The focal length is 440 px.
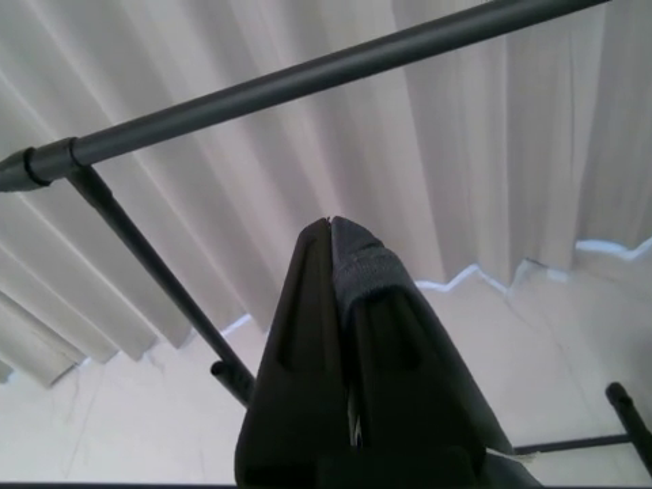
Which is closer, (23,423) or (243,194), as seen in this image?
(243,194)

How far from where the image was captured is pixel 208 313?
5.268 ft

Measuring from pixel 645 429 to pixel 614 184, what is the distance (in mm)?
629

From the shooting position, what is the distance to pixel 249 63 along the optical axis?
96.6 cm

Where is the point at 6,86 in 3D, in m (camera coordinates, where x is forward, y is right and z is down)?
(0.925, -0.709, -0.352)

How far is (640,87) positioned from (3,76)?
142.9 cm

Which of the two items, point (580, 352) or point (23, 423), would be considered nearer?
point (580, 352)

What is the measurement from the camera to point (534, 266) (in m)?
1.490

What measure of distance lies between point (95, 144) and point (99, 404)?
5.142 feet

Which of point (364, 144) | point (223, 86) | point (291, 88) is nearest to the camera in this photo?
point (291, 88)

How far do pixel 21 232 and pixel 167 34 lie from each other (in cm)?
76.6

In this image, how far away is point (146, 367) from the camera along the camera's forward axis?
162.5 cm

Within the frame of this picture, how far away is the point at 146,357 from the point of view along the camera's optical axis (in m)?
1.659

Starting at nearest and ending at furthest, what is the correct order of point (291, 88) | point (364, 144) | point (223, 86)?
point (291, 88) → point (223, 86) → point (364, 144)

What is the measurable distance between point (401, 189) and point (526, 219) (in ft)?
1.277

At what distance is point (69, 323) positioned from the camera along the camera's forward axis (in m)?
1.538

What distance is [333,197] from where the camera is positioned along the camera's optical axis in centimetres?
123.7

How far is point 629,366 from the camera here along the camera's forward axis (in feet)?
3.981

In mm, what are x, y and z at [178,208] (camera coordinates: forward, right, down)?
(1211, -412, -100)

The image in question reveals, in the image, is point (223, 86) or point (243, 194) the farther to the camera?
point (243, 194)

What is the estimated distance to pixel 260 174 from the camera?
1.178m

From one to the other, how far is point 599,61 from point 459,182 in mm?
412

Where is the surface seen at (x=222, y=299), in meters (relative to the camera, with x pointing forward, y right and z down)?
(1.570, -0.374, 0.199)
